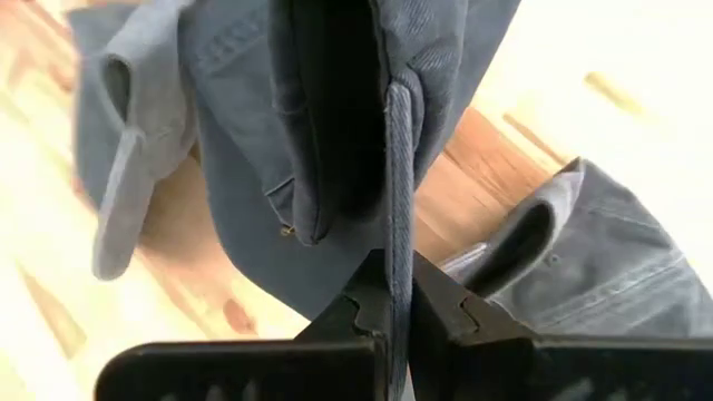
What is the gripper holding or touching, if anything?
A stitched edge of grey fabric
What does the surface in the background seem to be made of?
It seems to be made of light-coloured wood.
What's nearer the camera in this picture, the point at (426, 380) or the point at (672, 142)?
point at (426, 380)
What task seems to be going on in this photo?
A garment seems to be being picked up or handled, perhaps to fold or arrange it.
